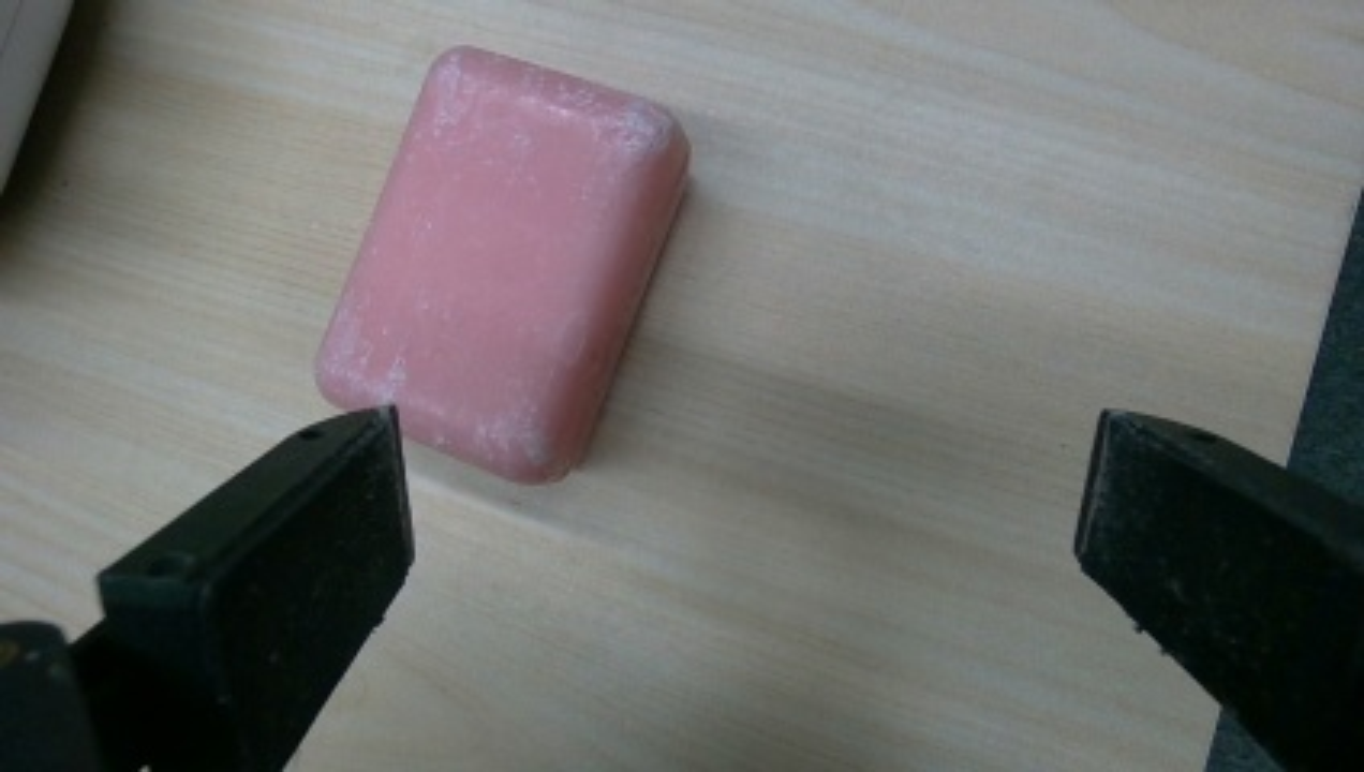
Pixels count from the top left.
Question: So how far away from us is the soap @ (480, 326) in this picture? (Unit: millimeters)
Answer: 129 millimeters

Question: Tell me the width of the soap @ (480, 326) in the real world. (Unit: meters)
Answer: 0.054 meters

